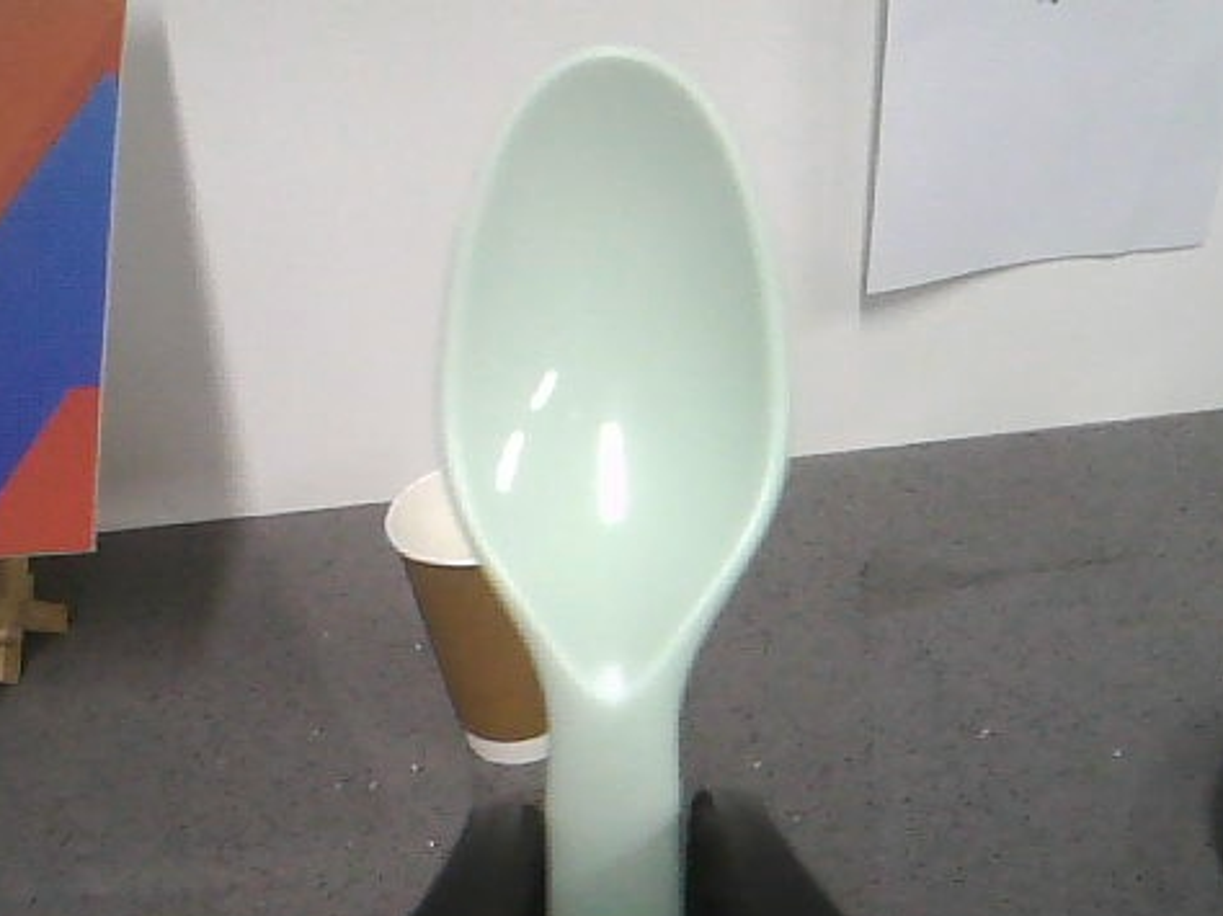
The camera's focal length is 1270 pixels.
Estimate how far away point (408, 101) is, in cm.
69.8
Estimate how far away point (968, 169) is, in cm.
71.2
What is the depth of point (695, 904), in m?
0.107
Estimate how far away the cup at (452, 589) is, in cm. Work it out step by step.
True span ~ 14.5 cm
Endpoints: (408, 485), (526, 763)
Span in pixels = sqrt((526 - 408)**2 + (763 - 485)**2) = 302 px
Distance = focal length * true span / span in pixels = 1270 * 14.5 / 302 = 61.0 cm
